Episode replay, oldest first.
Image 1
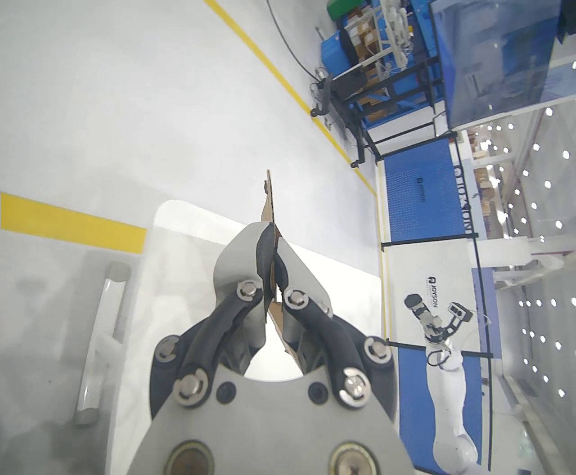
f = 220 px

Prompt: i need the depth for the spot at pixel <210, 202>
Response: 105.0 cm

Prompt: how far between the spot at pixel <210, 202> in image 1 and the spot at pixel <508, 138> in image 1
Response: 437.4 cm

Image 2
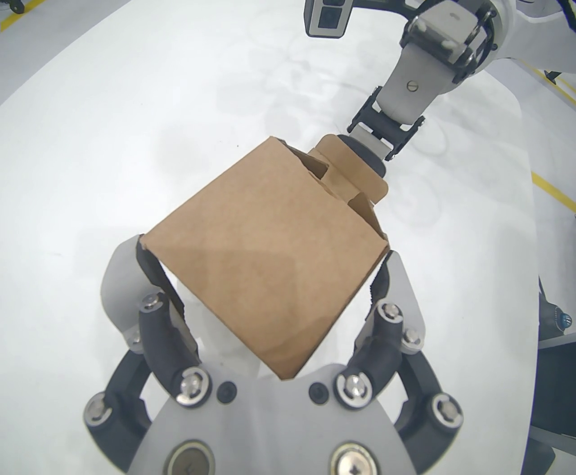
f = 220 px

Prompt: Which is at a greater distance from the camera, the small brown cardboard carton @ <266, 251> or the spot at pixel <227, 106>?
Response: The spot at pixel <227, 106>

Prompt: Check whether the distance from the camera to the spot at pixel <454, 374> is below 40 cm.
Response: Yes

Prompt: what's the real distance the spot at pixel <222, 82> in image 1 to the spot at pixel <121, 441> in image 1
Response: 149.9 cm

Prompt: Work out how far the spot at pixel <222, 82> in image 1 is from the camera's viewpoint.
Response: 119.9 cm

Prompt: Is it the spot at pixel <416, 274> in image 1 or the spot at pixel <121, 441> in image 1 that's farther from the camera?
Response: The spot at pixel <416, 274> in image 1

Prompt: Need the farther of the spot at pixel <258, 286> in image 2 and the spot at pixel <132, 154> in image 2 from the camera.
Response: The spot at pixel <132, 154> in image 2

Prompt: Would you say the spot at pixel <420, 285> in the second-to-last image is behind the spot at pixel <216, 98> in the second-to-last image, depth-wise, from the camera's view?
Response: Yes

